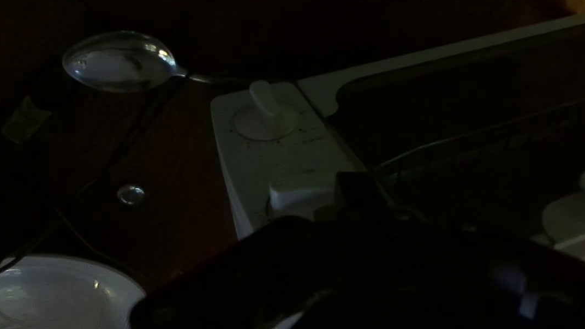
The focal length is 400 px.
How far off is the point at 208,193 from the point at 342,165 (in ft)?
0.562

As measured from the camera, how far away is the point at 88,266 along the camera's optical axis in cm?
31.3

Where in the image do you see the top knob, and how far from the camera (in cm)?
(298, 194), 18.7 cm

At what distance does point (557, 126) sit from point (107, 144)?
29.6cm

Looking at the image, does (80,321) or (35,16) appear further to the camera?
(80,321)

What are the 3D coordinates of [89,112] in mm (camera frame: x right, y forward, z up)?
(-136, 264, 35)

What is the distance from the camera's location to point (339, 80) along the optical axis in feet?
0.909

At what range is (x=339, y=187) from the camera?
156 mm

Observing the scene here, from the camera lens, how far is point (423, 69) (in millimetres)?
293

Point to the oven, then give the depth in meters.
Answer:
(281, 162), 0.214 meters

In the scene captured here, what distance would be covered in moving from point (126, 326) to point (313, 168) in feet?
0.460

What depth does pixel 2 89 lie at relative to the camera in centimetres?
23.8

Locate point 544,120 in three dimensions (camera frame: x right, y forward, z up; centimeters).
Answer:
(15.5, 25.2, 2.7)

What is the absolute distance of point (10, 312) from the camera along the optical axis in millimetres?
330

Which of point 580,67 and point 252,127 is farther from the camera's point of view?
point 580,67

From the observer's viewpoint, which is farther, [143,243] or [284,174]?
[143,243]

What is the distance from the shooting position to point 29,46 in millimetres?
229

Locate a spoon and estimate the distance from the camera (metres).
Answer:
(118, 62), 0.231 metres

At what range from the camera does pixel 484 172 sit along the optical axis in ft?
0.683

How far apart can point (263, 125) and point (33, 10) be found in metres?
0.144
